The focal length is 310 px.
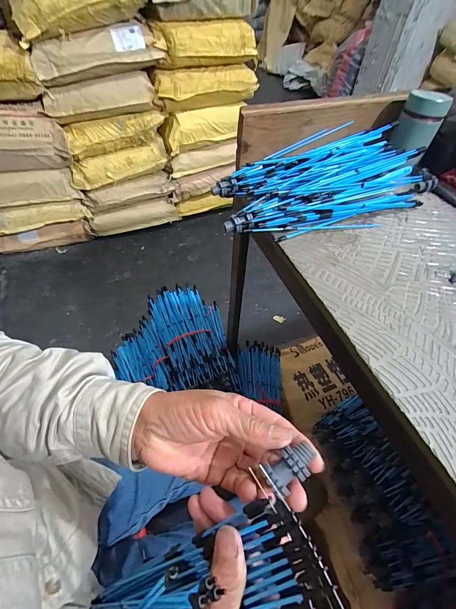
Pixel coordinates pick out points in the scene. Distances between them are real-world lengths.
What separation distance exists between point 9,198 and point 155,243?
23.25 inches

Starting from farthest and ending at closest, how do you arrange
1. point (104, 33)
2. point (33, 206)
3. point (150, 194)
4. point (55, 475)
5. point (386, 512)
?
point (150, 194) > point (33, 206) > point (104, 33) > point (386, 512) > point (55, 475)

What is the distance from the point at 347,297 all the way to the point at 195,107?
4.063 ft

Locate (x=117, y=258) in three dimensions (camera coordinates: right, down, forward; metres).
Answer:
(-0.501, -0.207, 1.407)

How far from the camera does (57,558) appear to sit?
28.1 cm

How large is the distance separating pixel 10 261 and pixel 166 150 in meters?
0.829

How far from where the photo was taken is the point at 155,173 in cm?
137.0

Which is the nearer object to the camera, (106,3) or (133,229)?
(106,3)

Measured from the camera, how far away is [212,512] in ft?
0.722

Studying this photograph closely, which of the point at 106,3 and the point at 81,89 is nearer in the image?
the point at 106,3

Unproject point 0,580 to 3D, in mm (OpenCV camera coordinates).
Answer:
(-117, 142, 161)

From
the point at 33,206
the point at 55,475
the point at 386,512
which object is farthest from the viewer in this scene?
the point at 33,206

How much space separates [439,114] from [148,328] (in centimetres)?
79.5

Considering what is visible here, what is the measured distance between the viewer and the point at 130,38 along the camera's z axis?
1036 millimetres

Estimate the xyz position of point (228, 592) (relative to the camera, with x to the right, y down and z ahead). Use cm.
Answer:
(0.0, 16.7, 18.1)

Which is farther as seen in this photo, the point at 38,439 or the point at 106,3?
the point at 106,3

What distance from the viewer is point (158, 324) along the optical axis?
0.827m

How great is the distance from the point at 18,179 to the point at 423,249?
135.9 centimetres

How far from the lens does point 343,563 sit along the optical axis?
0.688 metres

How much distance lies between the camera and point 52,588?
0.261 m

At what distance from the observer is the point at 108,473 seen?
1.282ft

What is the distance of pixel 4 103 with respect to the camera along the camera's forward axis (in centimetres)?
101.7

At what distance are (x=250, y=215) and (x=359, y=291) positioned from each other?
0.165 metres
